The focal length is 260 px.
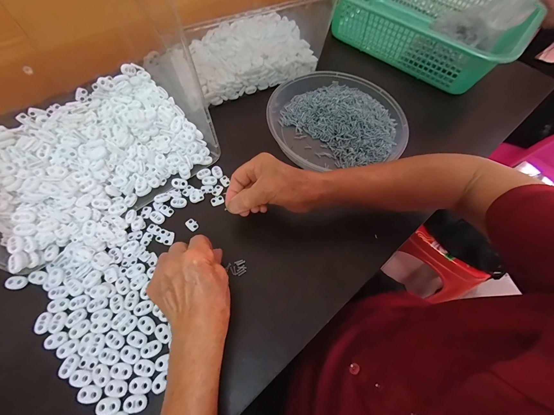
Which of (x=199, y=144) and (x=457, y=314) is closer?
(x=457, y=314)

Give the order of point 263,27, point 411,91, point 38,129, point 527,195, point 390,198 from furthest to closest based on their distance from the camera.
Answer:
point 411,91 > point 263,27 > point 38,129 > point 390,198 > point 527,195

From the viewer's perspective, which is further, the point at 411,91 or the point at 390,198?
the point at 411,91

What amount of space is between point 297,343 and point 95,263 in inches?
10.44

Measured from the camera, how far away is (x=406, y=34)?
489 millimetres

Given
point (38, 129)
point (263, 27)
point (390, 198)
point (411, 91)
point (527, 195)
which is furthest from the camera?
point (411, 91)

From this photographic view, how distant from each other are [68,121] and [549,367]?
0.546m

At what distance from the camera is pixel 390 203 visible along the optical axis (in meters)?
0.320

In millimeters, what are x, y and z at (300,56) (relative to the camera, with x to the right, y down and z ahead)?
(45, -295, 499)

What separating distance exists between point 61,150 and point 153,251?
0.610ft

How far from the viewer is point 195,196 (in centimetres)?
38.0

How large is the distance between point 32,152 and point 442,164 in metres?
0.520

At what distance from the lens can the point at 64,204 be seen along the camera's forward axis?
0.334 m

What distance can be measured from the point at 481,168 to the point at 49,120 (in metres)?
0.551

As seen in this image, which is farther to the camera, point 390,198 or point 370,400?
point 390,198

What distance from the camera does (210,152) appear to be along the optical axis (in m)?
0.411

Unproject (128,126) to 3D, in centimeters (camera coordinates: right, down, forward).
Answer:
(-21.6, -11.8, 37.2)

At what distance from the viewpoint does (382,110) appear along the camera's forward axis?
1.507ft

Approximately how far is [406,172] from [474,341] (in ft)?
0.581

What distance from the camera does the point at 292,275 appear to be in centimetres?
34.1

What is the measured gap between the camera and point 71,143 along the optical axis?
1.152 feet

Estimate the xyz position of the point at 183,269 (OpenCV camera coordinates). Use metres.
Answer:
(-0.086, 0.057, 0.235)

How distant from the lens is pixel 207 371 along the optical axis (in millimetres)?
215
